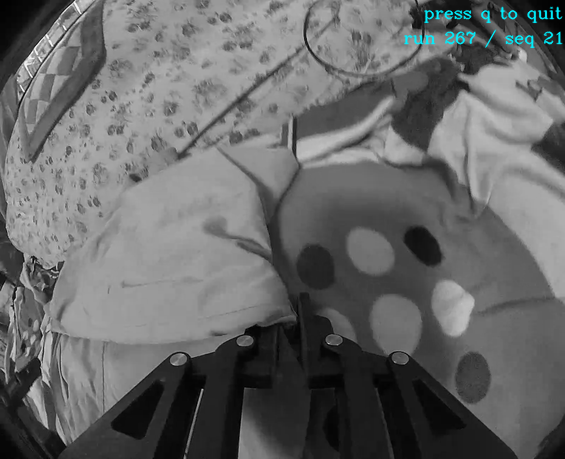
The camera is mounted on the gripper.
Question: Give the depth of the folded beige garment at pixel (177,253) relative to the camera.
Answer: Looks like 13.7 cm.

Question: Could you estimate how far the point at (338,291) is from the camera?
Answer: Approximately 12.6 cm.

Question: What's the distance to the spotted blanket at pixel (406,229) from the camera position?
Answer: Somewhere near 13.9 cm.

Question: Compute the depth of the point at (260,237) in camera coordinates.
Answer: Around 14.1 cm.

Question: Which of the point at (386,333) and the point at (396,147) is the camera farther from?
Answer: It's the point at (396,147).

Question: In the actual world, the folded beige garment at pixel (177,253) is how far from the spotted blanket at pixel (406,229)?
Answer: It comes to 16.3 cm.

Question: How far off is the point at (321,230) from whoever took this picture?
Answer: The depth is 16.0 cm.

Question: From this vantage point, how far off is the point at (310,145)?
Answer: It's 22.0 cm away.

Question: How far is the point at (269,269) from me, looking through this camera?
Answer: Estimated at 11.9 cm.

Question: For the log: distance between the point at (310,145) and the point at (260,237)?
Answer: Roughly 13.6 cm.

